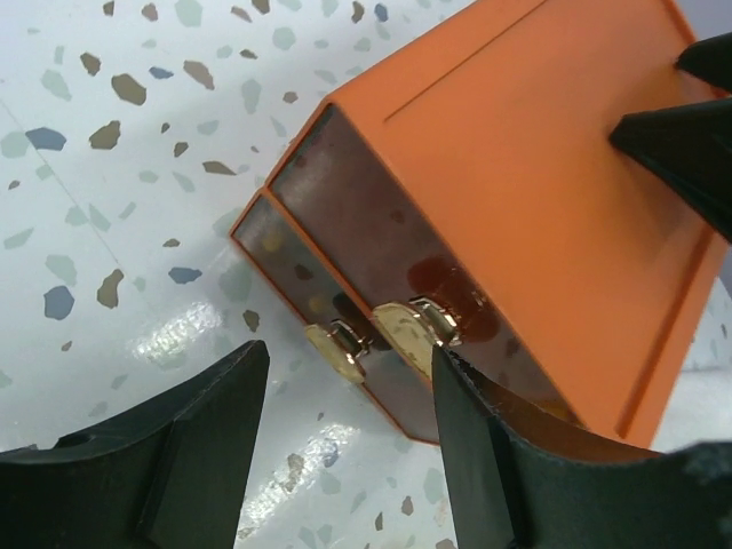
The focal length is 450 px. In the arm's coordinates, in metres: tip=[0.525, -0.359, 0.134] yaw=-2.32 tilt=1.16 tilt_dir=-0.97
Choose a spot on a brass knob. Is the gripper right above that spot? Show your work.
Brass knob: pixel (336, 342)
Going straight down, the gripper lands at: (264, 370)
Gap right in the picture ≈ 0.023 m
Gap up in the picture ≈ 0.012 m
Picture right, in the arm's axes = (cos(yaw), sin(yaw)) = (cos(-2.32), sin(-2.32)) = (-0.681, -0.732)
Picture up, in the arm's axes = (-sin(yaw), cos(yaw)) = (0.732, -0.681)
Move = gap right · picture right + gap up · picture up = 0.023 · (-0.681, -0.732) + 0.012 · (0.732, -0.681) = (-0.007, -0.025) m
Target = tip + move = (0.525, -0.359) + (-0.007, -0.025) = (0.518, -0.384) m
Length of the move = √((-0.007)² + (-0.025)²) = 0.026 m
Lined up (within 0.02 m)? 0.026 ≥ 0.02, so no
